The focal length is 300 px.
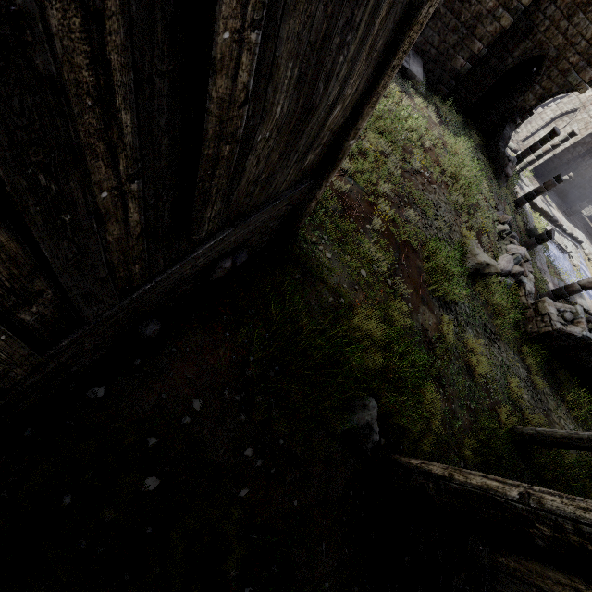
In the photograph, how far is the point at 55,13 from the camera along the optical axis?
26.8 inches

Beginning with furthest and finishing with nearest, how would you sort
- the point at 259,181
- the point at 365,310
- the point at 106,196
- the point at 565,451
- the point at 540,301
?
the point at 540,301 > the point at 565,451 > the point at 365,310 > the point at 259,181 > the point at 106,196

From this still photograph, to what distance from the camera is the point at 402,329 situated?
231 inches

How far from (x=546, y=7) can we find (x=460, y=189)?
11.0 meters

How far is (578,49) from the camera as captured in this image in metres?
14.2

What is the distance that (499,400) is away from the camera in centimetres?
845

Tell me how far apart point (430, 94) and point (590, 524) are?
1758cm

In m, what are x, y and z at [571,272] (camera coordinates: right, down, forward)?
(19.70, -1.69, 21.19)

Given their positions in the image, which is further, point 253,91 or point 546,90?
point 546,90

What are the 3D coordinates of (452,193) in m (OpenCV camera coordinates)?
(5.33, -3.47, 10.06)

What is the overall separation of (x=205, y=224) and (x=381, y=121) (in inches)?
354

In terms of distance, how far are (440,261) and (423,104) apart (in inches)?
375

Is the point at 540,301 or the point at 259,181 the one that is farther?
the point at 540,301

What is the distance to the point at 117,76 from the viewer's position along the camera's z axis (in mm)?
882

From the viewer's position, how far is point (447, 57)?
1471 centimetres

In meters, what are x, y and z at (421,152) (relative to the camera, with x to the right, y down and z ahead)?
(4.34, -4.98, 10.24)

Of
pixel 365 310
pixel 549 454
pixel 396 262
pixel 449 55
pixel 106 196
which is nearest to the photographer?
pixel 106 196

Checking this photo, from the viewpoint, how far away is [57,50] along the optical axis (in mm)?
733

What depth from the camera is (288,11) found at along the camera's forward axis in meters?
1.23

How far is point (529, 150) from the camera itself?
728 inches

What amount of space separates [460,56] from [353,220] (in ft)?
49.0

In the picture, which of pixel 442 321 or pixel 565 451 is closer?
pixel 442 321

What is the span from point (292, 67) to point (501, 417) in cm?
948
